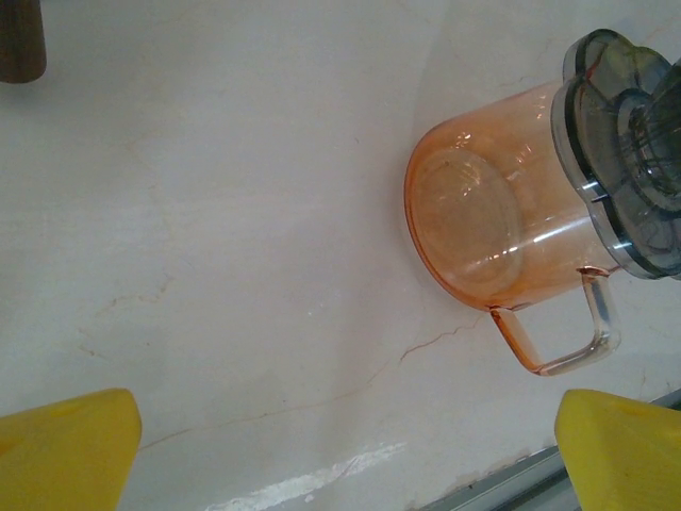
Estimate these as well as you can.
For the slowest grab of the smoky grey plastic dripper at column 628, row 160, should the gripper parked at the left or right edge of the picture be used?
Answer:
left
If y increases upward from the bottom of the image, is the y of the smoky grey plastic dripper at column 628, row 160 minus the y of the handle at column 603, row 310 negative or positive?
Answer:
positive
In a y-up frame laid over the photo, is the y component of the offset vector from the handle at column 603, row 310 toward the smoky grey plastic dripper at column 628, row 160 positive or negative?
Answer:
positive
